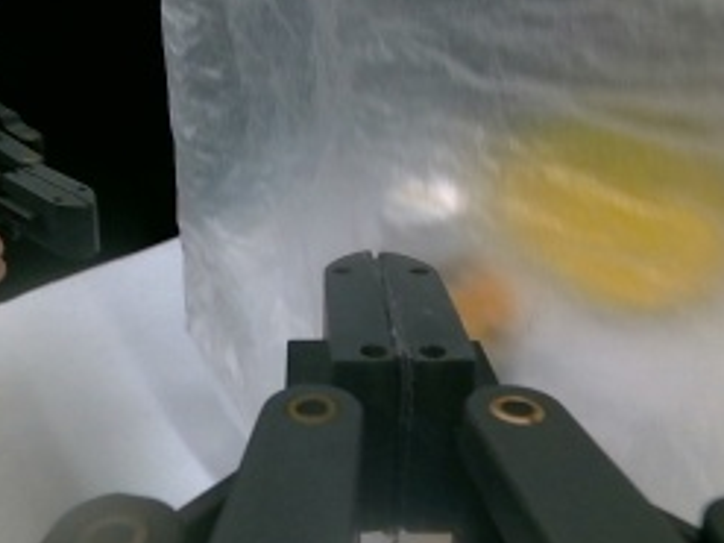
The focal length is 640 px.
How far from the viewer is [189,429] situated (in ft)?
1.203

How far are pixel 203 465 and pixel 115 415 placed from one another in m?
0.080

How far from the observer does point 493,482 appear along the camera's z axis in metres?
0.063

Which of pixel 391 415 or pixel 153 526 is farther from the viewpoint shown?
pixel 391 415

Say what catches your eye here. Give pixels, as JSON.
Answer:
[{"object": "bag", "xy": [605, 136]}]

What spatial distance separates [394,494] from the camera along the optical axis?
83mm

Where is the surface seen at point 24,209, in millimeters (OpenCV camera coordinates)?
(-132, -24, 239)

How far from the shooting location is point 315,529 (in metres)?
0.054

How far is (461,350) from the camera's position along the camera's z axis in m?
0.084

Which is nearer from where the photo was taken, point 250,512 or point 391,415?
point 250,512

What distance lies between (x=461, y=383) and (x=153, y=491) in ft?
0.973

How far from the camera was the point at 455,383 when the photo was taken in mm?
82

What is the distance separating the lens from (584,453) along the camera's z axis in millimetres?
64

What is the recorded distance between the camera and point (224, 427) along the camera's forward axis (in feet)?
1.203

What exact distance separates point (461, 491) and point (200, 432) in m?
0.313

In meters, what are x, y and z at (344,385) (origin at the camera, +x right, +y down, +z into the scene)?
(-0.002, 0.015, 0.083)

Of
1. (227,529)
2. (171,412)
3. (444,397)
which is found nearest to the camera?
(227,529)
